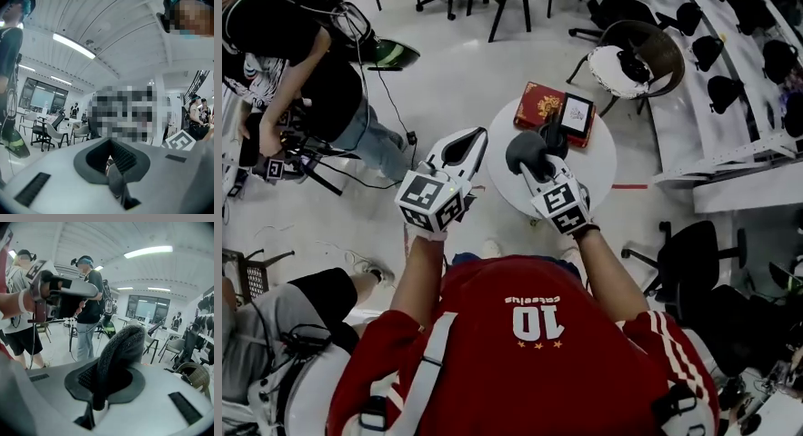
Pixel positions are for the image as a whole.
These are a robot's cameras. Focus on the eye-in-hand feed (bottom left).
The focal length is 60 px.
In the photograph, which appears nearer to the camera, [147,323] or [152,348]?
[152,348]

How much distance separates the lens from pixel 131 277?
265.6 cm

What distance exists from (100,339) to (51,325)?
245.3 centimetres

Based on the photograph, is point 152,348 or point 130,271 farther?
point 130,271

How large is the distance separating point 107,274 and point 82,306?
13.204 ft

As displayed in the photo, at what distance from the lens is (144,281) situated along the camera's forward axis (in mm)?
2539

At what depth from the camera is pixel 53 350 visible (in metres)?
1.18

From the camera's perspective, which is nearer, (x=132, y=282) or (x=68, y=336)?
(x=68, y=336)

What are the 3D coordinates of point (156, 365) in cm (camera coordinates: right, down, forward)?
(118.5, 88.9, 118.4)

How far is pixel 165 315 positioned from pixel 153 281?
2.72m

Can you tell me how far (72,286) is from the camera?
10.2 centimetres

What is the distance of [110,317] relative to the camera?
801mm

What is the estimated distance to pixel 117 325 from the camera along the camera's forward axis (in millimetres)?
4008

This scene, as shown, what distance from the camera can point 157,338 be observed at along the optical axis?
2.79 meters

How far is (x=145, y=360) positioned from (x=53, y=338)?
262.7 cm

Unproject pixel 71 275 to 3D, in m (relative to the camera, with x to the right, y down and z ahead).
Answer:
(-1.944, -2.890, 2.466)

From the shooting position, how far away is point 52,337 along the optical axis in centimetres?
161.9
